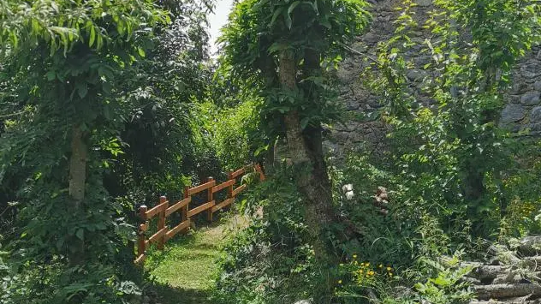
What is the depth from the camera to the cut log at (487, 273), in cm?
472.5
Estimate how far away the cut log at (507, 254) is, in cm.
463.7
